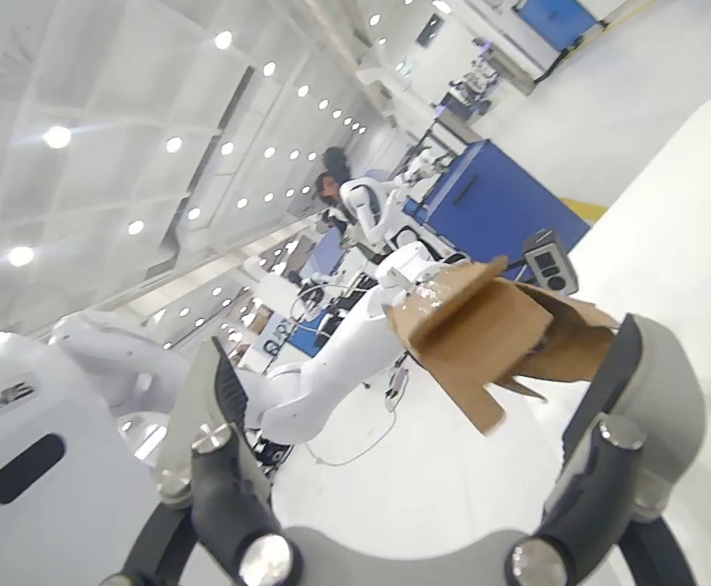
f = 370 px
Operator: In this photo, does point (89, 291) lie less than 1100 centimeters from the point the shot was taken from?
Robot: yes
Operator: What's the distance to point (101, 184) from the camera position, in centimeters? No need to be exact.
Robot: 479 centimeters
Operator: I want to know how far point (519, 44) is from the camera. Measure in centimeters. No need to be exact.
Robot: 464 centimeters
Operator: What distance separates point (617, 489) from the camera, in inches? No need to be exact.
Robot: 2 inches
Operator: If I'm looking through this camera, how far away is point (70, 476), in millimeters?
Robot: 305 millimeters
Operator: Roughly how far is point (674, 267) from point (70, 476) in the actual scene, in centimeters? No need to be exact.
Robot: 69 centimeters
